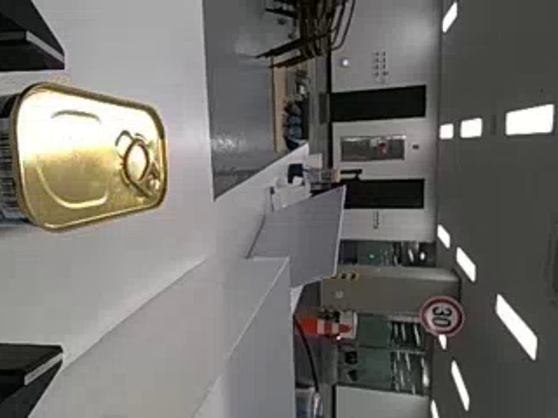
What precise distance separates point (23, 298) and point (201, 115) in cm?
26.5

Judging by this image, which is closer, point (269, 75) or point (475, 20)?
point (269, 75)

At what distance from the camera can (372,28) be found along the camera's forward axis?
32.197ft

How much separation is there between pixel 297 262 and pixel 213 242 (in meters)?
0.40

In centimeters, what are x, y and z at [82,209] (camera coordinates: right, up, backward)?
(-8.3, 0.0, -15.3)

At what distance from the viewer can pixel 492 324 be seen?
224.70 inches

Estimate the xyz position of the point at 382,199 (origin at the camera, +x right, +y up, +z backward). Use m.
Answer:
(2.812, 0.263, -10.633)

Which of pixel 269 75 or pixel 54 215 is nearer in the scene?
pixel 54 215

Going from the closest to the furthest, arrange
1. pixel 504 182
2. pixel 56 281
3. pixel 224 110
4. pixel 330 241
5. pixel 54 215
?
pixel 54 215 < pixel 56 281 < pixel 330 241 < pixel 224 110 < pixel 504 182

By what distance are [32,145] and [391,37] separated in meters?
10.95

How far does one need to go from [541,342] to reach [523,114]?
2.58m

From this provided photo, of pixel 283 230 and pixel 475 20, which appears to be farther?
pixel 475 20

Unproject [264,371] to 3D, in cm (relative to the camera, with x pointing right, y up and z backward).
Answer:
(-1.8, -18.6, -42.9)

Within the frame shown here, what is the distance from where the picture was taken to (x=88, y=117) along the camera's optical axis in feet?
0.51

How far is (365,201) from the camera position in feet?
35.31

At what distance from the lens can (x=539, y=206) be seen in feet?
13.96

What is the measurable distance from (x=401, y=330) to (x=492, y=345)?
5.11 meters

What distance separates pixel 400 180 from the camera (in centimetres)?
1042.8

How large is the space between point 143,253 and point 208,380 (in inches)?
5.12

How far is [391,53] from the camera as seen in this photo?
9.82 meters

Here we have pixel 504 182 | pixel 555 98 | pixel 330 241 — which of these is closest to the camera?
pixel 330 241

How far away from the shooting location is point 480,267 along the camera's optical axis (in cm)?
633.0

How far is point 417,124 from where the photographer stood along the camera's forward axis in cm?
1004.2
